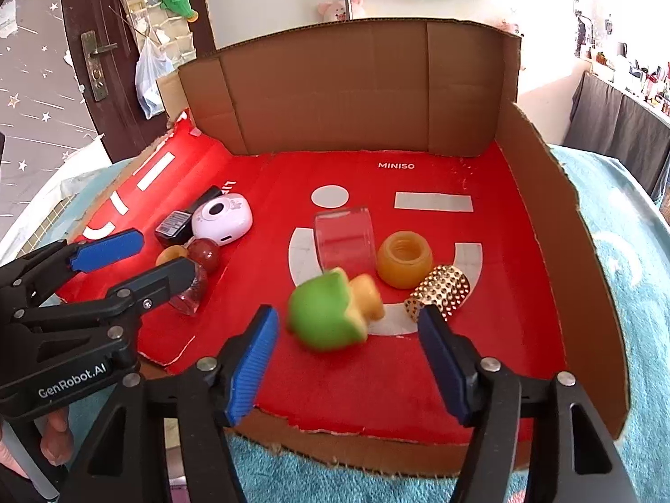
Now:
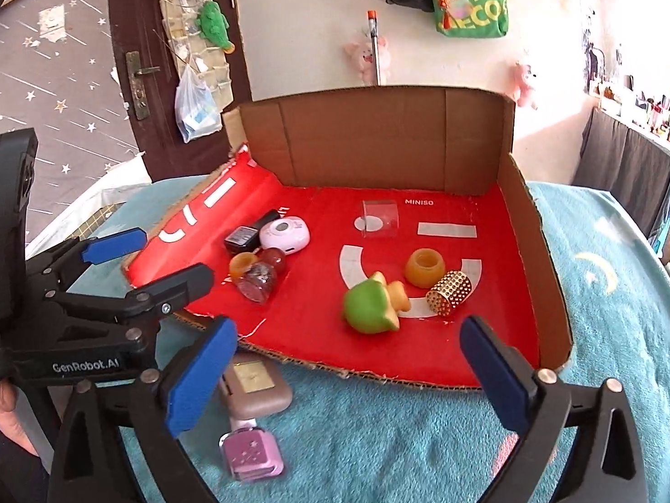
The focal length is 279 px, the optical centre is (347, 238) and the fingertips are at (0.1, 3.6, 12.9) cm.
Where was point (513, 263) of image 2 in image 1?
[526, 247]
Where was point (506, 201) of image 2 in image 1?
[510, 163]
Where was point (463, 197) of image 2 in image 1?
[452, 158]
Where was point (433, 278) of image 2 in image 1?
[416, 275]
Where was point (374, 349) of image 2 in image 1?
[331, 374]
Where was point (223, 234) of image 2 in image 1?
[155, 223]
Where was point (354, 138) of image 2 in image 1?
[311, 91]
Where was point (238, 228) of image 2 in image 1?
[171, 214]
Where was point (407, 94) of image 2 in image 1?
[378, 31]
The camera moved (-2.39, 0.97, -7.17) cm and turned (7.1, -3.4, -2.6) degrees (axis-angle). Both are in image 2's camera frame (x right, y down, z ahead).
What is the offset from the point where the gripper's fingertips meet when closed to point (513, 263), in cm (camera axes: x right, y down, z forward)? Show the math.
Same point in image 1: (526, 247)
Lens distortion: large, but it has little effect on this depth
Without the rotation = (526, 247) rotated by (-7.1, 3.4, 2.6) degrees = (552, 292)
Shift in x = 552 - 513 = 39 px
Pixels from centre = 552 - 347 = 205 px
Depth = (focal length * move right - pixels from centre * move ahead) / shift = (279 * (-2.39) - 205 * (-7.17)) / 39 = (-666.81 - (-1469.85)) / 39 = 803.04 / 39 = 20.6 cm
Right of the camera ~ 14.1 cm
Down from the camera ~ 2.1 cm
From the fingertips = (right, down, depth) - fingertips = (14.1, 2.1, 20.6) - (0.1, 3.6, 12.9) = (14.0, -1.5, 7.7) cm
Is that point where the fingertips would close? no
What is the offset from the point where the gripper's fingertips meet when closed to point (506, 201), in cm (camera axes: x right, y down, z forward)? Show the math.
Same point in image 1: (510, 163)
Lens distortion: large, but it has little effect on this depth
Without the rotation = (510, 163) rotated by (-7.1, 3.4, 2.6) degrees = (531, 205)
Shift in x = 531 - 506 = 25 px
Pixels from centre = 531 - 347 = 184 px
Depth = (focal length * move right - pixels from centre * move ahead) / shift = (279 * (-2.39) - 184 * (-7.17)) / 25 = (-666.81 - (-1319.28)) / 25 = 652.47 / 25 = 26.1 cm
Right of the camera ~ 17.0 cm
Down from the camera ~ -4.0 cm
From the fingertips = (right, down, depth) - fingertips = (17.0, -4.0, 26.1) - (0.1, 3.6, 12.9) = (16.9, -7.6, 13.2) cm
Is that point where the fingertips would close? no
